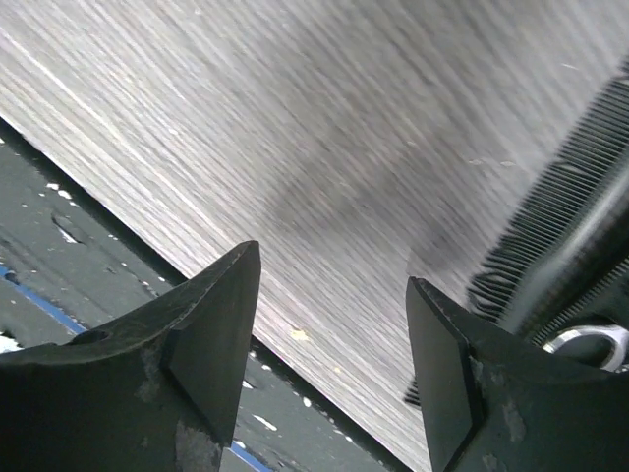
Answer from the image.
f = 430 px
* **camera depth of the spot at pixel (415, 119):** 12.9 cm
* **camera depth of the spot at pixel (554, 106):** 11.9 cm
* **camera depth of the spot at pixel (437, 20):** 11.5 cm
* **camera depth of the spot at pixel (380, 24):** 11.8 cm
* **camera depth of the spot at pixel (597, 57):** 11.1 cm
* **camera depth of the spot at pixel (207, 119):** 14.3 cm
